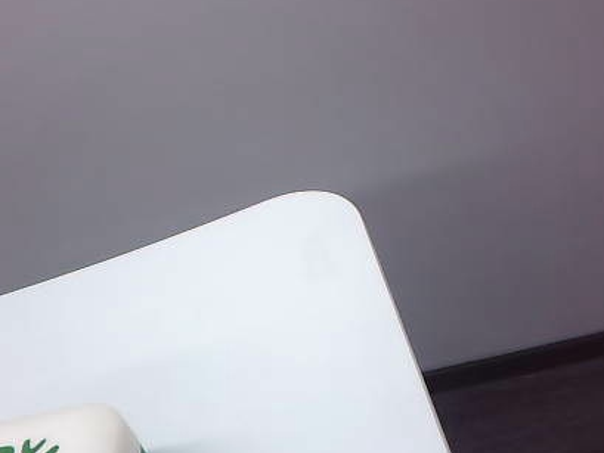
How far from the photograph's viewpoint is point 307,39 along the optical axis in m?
0.762

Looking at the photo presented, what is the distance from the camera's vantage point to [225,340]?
15.38 inches

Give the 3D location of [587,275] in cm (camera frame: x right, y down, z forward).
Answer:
(42.5, 7.4, 104.0)

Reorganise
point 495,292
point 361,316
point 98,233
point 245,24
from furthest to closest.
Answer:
point 495,292, point 98,233, point 245,24, point 361,316

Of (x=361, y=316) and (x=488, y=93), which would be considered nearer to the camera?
(x=361, y=316)

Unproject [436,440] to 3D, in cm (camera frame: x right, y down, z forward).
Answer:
(6.0, 9.6, 30.4)

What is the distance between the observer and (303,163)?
2.817ft

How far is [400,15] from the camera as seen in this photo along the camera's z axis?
2.491 feet

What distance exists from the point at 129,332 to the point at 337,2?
473 millimetres

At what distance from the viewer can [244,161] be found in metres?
0.846

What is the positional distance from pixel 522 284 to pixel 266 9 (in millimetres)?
576

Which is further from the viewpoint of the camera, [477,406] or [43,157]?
[477,406]

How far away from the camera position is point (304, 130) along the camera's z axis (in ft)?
2.726

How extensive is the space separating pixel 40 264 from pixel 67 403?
57.2cm

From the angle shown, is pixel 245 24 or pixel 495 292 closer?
pixel 245 24

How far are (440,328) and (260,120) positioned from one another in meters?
0.473

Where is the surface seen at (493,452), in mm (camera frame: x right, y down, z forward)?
(308, 364, 1097)

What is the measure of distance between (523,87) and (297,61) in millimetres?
276

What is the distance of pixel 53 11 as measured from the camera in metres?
0.707

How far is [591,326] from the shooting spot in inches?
43.89

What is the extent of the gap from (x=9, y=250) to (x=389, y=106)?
1.744 ft

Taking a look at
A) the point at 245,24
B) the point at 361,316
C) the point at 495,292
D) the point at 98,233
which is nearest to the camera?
the point at 361,316

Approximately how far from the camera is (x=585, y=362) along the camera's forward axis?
1181mm
